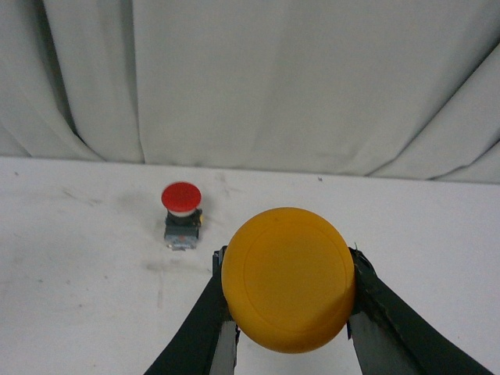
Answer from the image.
If this were one lens of a stereo pair, which would show the larger disparity between left and right images: the yellow button near (x=289, y=267) or the red button near (x=181, y=197)?
a) the red button b) the yellow button
b

From the camera's view, which side of the yellow button near (x=289, y=267) should you push, right or left, to slide it toward the red button near (x=181, y=197)?
a) right b) left
a

If this photo were flipped upside down, would the yellow button near (x=289, y=267) appear below the red button near (x=181, y=197)?
a) no b) yes
a

Would a student be correct in claiming the camera is closer to the red button near (x=181, y=197) than to the yellow button near (x=289, y=267)?
a) yes b) no
b

